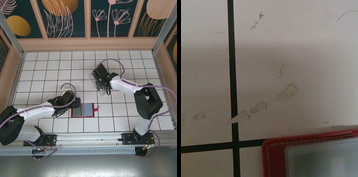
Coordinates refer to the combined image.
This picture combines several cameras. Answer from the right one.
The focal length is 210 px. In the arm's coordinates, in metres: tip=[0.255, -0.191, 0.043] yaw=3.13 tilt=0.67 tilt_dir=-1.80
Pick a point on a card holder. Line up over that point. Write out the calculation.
Card holder: pixel (276, 163)
Going straight down, the gripper lands at: (262, 130)
Gap right in the image ~ 0.008 m
Gap up in the image ~ -0.019 m
Image right, in the arm's axes = (cos(yaw), sin(yaw)) = (cos(3.13), sin(3.13)) = (-1.000, 0.012)
Image up, in the arm's axes = (-sin(yaw), cos(yaw)) = (-0.012, -1.000)
Move = gap right * image right + gap up * image up = 0.008 * (-1.000, 0.012) + (-0.019) * (-0.012, -1.000) = (-0.008, 0.019) m
Goal = tip + move = (0.255, -0.191) + (-0.008, 0.019) = (0.247, -0.172) m
Length of the move = sqrt((-0.008)**2 + 0.019**2) = 0.021 m
Lined up before moving (within 0.02 m)? 0.021 >= 0.02, so no
